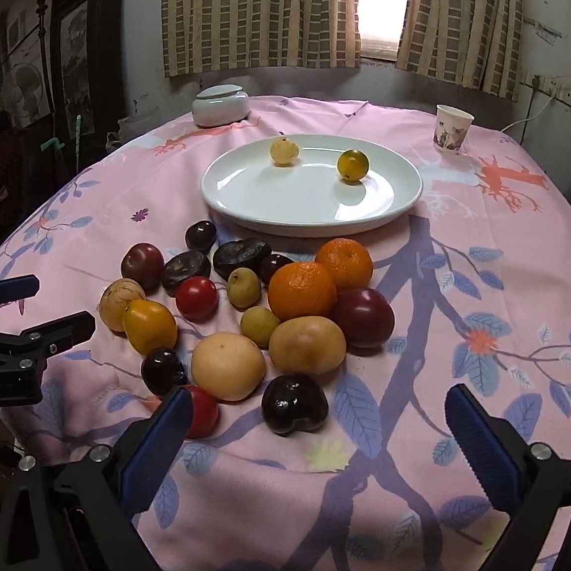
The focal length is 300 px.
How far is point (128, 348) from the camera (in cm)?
19.2
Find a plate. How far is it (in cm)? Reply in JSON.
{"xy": [304, 198], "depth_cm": 32.9}
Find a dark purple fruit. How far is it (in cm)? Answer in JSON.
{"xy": [293, 401], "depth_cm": 15.3}
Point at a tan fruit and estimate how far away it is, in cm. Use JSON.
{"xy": [309, 344], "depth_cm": 16.7}
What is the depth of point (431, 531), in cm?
10.7
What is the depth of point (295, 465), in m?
0.146
